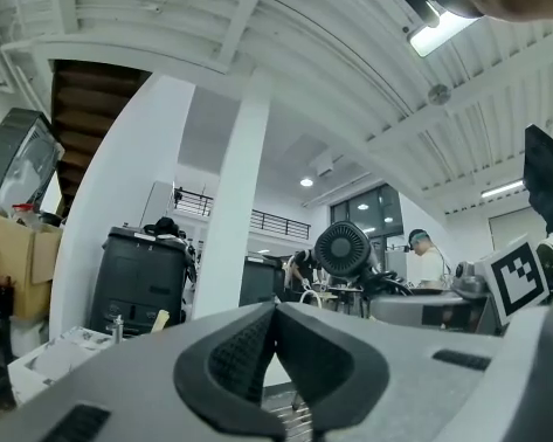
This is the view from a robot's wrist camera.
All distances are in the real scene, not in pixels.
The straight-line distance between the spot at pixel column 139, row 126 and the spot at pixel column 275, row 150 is 4.500m.
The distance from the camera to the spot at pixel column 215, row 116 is 4.180m.
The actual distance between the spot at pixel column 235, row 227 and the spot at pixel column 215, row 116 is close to 4.573m.
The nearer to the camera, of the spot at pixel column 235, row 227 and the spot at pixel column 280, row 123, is the spot at pixel column 235, row 227.
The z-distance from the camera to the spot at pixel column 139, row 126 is 1.133m.
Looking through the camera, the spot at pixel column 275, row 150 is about 5.255m away.
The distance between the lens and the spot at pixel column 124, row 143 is 0.987m.
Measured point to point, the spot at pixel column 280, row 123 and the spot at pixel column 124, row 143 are 4.001m apart.
